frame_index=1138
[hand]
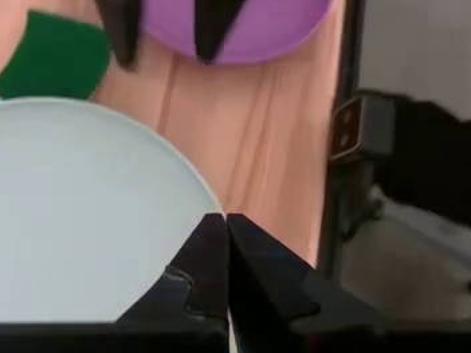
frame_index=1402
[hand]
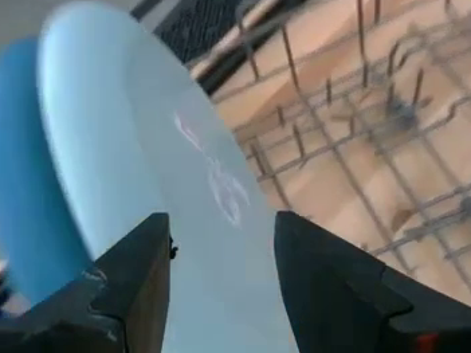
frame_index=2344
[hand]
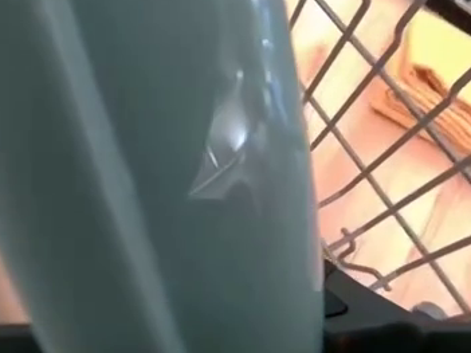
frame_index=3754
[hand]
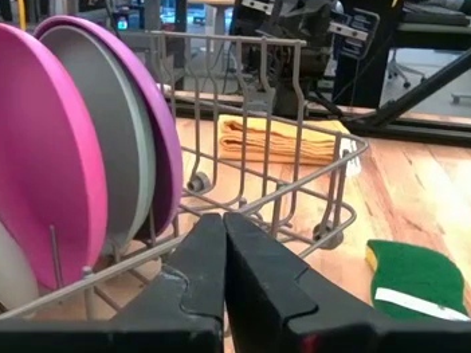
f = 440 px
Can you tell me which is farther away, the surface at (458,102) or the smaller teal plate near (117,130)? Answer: the surface at (458,102)
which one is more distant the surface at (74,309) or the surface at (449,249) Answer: the surface at (449,249)
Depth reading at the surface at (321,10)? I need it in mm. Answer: 556 millimeters
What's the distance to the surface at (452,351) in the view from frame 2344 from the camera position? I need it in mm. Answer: 39 millimeters
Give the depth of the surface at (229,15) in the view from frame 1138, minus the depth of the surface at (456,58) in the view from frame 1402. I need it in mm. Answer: -208 millimeters
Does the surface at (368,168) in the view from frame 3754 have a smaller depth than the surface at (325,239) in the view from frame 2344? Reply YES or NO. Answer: NO
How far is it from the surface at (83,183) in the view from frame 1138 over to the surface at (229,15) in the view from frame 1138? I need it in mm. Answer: 146 millimeters
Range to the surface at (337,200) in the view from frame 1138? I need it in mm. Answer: 358 millimeters
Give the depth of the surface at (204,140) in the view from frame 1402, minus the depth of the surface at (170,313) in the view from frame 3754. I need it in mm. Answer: 200 millimeters
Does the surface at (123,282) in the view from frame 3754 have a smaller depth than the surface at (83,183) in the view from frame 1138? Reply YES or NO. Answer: NO
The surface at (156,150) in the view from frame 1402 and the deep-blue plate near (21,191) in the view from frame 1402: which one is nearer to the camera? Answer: the deep-blue plate near (21,191) in the view from frame 1402
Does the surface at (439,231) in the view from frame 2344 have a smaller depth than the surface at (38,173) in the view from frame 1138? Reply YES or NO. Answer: NO
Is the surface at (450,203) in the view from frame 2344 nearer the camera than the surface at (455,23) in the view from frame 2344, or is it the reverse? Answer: the surface at (450,203) in the view from frame 2344
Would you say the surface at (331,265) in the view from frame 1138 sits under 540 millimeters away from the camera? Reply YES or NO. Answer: YES
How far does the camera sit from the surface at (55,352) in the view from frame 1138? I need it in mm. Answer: 34 millimeters
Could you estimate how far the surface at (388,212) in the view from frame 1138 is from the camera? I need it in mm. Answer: 1171 millimeters
